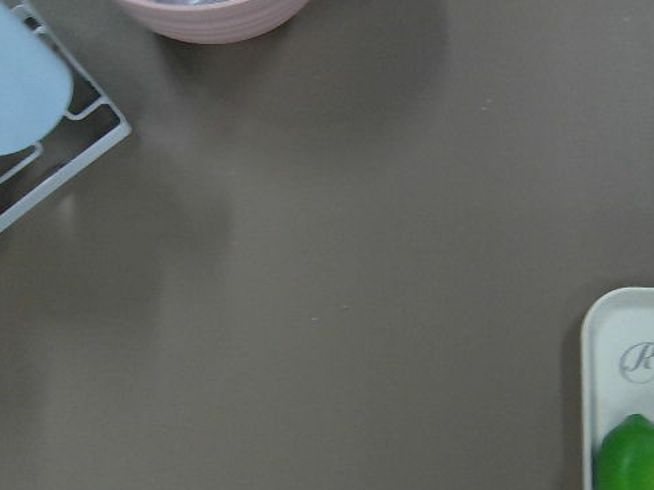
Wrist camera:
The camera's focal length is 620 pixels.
What's the distance from my viewpoint to pixel <614, 176>?
Answer:
441 mm.
What's the distance from my viewpoint to pixel <469, 244>?
Answer:
432 mm.
For pixel <140, 119> and pixel <465, 461>, how much farther from the camera is the first?
Answer:
72 mm.
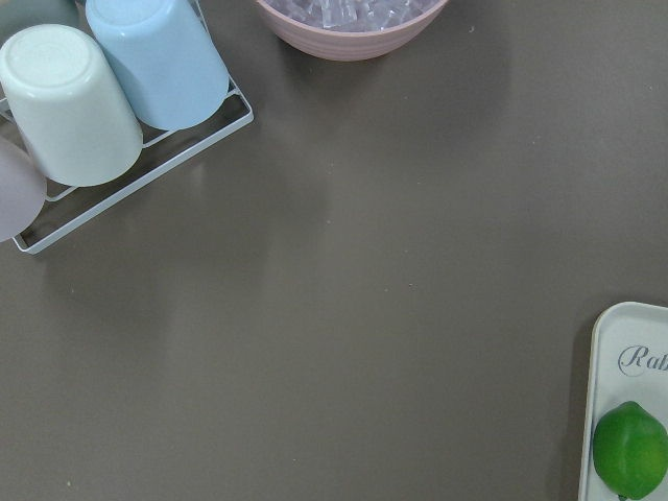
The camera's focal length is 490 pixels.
What's the distance from my viewpoint to pixel <361, 336>?
Answer:
413 mm.
What's the distance from my viewpoint to pixel <570, 239>?
Answer:
436 mm.
